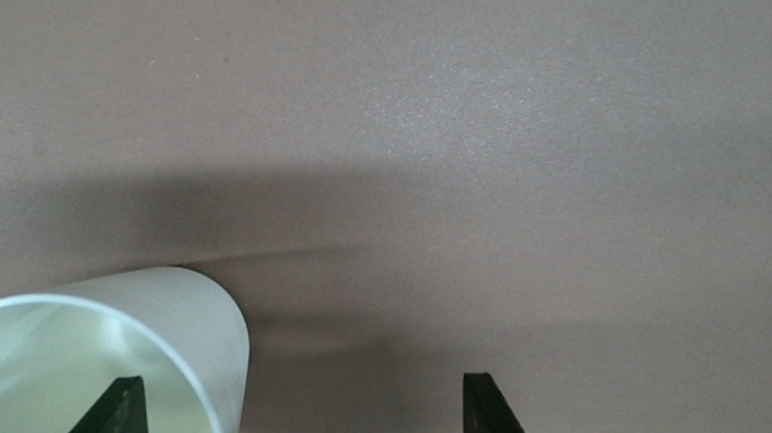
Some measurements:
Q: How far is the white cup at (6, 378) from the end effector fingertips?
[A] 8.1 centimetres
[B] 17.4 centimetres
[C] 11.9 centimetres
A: [A] 8.1 centimetres
